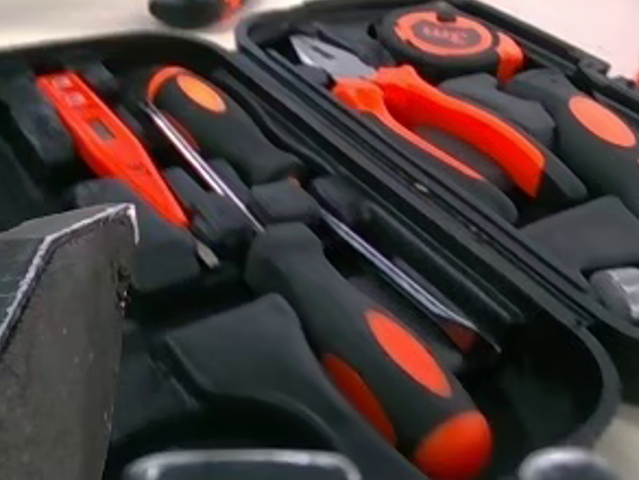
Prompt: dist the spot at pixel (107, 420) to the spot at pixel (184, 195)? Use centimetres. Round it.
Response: approx. 18cm

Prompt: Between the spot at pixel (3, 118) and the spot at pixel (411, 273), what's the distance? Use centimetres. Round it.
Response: approx. 16cm

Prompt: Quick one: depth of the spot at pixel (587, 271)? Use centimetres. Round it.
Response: approx. 27cm

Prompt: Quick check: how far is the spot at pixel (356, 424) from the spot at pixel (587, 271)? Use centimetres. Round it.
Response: approx. 10cm

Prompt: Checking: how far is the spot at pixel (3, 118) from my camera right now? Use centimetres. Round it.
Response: approx. 31cm

